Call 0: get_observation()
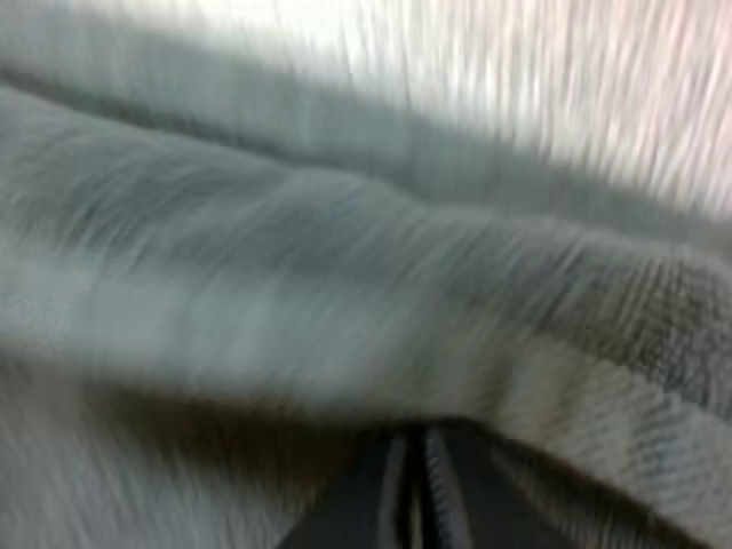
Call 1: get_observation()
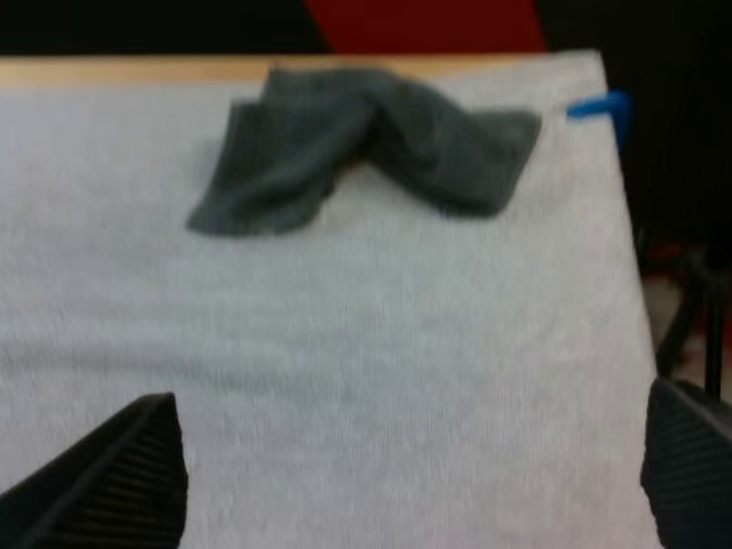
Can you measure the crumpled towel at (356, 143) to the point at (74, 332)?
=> about 10.1 in
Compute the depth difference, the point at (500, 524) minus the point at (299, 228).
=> about -5.2 in
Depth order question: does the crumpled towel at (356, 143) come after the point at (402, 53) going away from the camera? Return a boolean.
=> false
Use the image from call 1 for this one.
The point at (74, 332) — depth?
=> about 20.1 in
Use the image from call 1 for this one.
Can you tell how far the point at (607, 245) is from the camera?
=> about 21.0 in
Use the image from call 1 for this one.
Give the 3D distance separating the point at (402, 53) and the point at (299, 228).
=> about 20.2 in
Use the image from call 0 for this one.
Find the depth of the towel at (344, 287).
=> about 5.1 in
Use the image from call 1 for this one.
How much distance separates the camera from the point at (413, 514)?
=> about 16.8 in
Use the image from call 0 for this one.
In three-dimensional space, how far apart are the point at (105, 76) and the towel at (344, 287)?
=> about 2.6 in
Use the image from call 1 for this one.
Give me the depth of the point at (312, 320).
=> about 20.0 in
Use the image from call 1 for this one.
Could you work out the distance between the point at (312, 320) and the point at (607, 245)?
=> about 9.1 in
